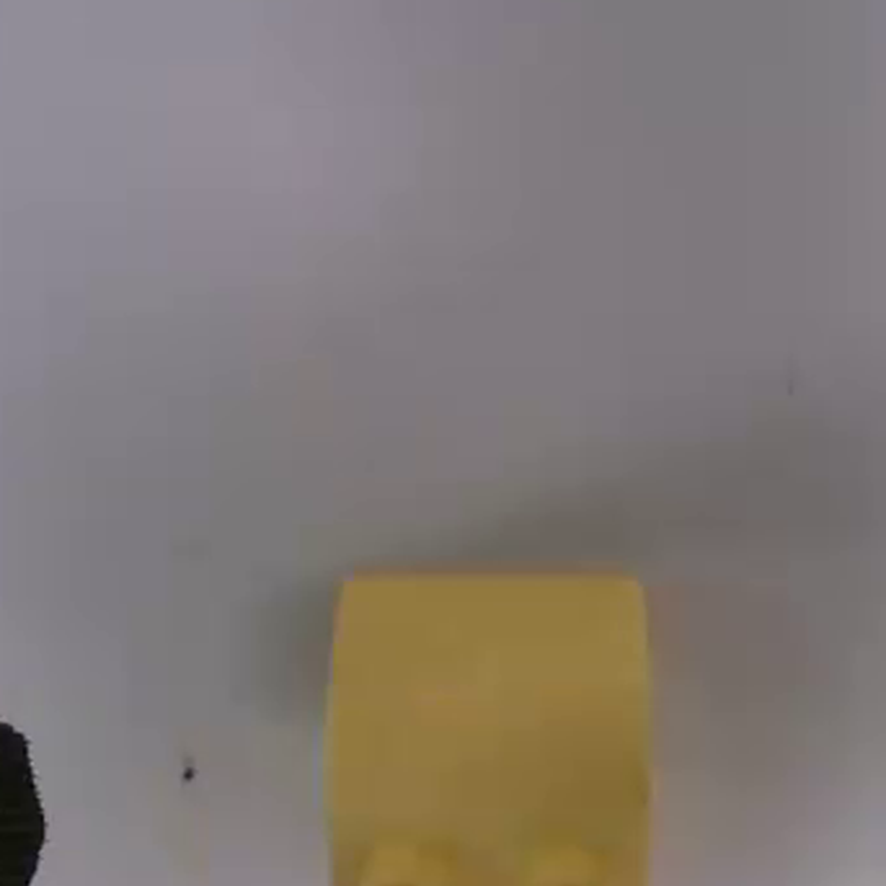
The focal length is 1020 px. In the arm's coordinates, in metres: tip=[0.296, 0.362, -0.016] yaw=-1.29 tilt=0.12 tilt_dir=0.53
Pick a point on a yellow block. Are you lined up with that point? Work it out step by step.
Yellow block: pixel (489, 719)
Spot straight below the gripper: (509, 778)
Error right in the picture ≈ -0.001 m
Error up in the picture ≈ 0.008 m
Picture right, in the arm's axes = (cos(yaw), sin(yaw)) = (cos(-1.29), sin(-1.29)) = (0.277, -0.961)
Picture up, in the arm's axes = (-sin(yaw), cos(yaw)) = (0.961, 0.277)
Move = error right * picture right + error up * picture up = -0.001 * (0.277, -0.961) + 0.008 * (0.961, 0.277) = (0.007, 0.003) m
New position = tip + move = (0.296, 0.362) + (0.007, 0.003) = (0.303, 0.365) m
Length of the move = sqrt(0.007^2 + 0.003^2) = 0.008 m
Lined up (within 0.02 m)? 0.008 < 0.02, so yes
